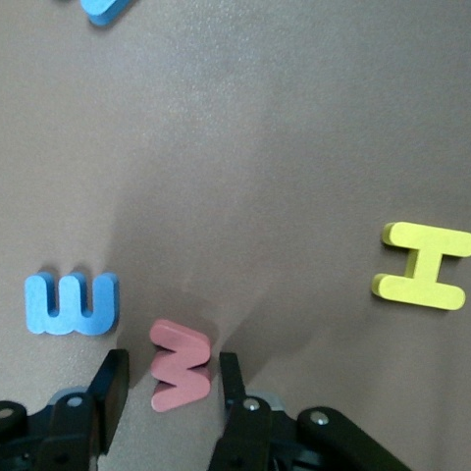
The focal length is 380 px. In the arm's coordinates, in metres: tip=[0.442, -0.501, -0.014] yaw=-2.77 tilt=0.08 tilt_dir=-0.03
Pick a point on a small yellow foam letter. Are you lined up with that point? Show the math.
Small yellow foam letter: pixel (428, 242)
Going straight down, the gripper lands at: (170, 383)
Gap right in the picture ≈ 0.100 m
Gap up in the picture ≈ 0.060 m
Picture right, in the arm's axes = (cos(yaw), sin(yaw)) = (cos(-2.77), sin(-2.77)) = (-0.932, -0.363)
Picture up, in the arm's axes = (-sin(yaw), cos(yaw)) = (0.363, -0.932)
Move = gap right * picture right + gap up * picture up = 0.100 * (-0.932, -0.363) + 0.060 * (0.363, -0.932) = (-0.071, -0.092) m
Goal = tip + move = (0.442, -0.501) + (-0.071, -0.092) = (0.371, -0.593) m
Distance to move = sqrt((-0.071)^2 + (-0.092)^2) = 0.116 m
Lined up (within 0.02 m)? 0.116 >= 0.02, so no
